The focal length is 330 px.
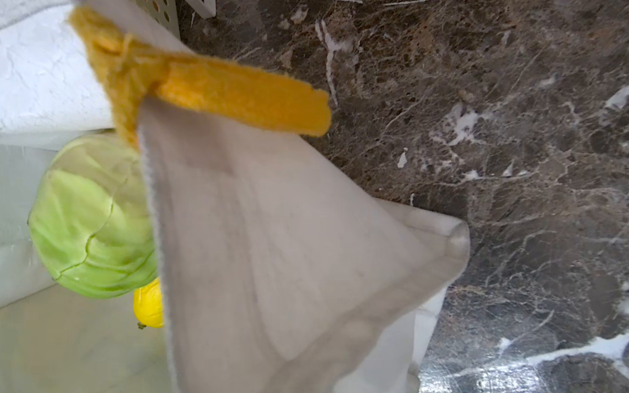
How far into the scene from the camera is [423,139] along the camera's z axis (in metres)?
0.265

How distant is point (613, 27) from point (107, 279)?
345mm

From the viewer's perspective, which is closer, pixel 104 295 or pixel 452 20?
pixel 104 295

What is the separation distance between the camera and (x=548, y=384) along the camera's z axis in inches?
9.26

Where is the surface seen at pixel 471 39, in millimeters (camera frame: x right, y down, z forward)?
(113, -107, 261)

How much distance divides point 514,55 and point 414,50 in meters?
0.067

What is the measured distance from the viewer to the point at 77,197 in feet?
0.523

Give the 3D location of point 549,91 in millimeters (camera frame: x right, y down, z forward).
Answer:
(158, -67, 246)

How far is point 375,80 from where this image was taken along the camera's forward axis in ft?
0.907

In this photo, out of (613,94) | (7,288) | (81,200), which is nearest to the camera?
(81,200)

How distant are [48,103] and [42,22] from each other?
5.2cm

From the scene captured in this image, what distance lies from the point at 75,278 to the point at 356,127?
0.713ft

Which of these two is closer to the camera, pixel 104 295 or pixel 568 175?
pixel 104 295

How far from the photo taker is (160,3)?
0.296 meters

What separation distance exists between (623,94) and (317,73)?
0.206 meters

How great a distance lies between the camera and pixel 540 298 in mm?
240

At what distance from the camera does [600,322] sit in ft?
0.757

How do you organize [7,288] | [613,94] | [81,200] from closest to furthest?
[81,200] < [7,288] < [613,94]

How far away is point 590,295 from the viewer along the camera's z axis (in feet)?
0.764

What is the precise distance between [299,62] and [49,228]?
0.721ft

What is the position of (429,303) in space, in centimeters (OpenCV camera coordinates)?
(8.4, 7.5, 25.3)

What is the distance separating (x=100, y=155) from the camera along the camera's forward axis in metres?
0.170

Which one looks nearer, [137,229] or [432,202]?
[137,229]
